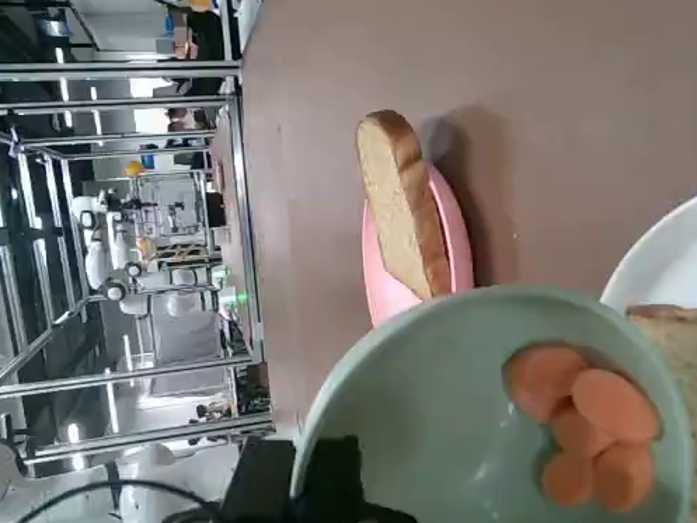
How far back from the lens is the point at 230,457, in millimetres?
About 1149 millimetres.
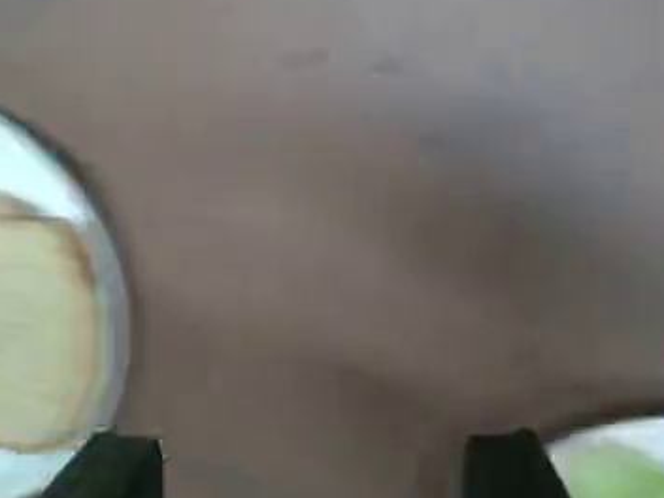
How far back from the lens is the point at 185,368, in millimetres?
About 314 millimetres.
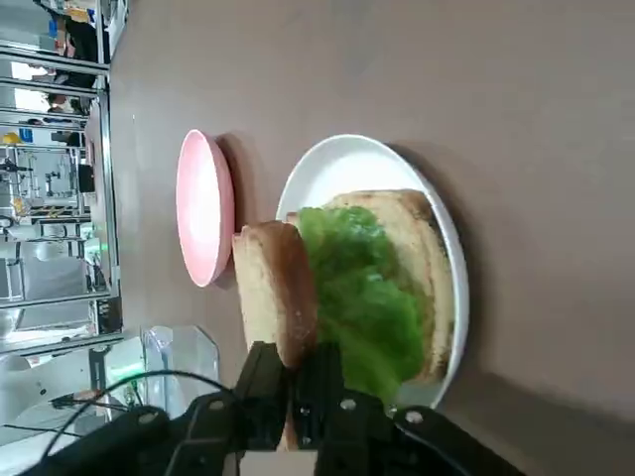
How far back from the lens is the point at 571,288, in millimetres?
About 145 millimetres.
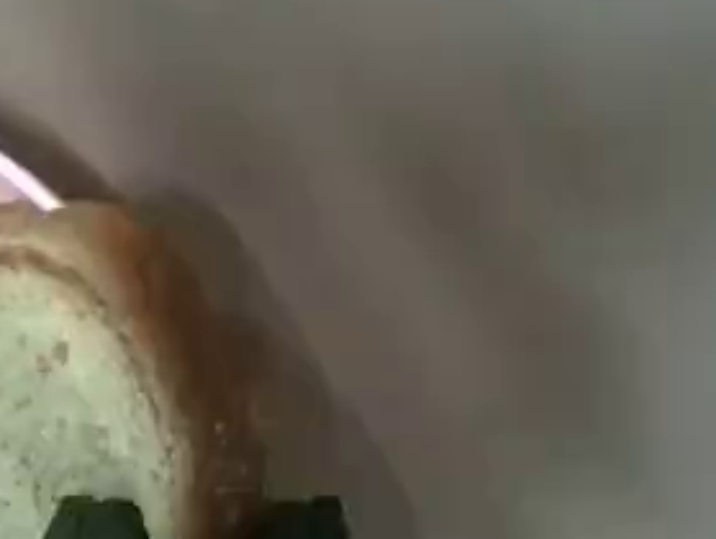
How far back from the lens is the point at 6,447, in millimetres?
About 161 millimetres.
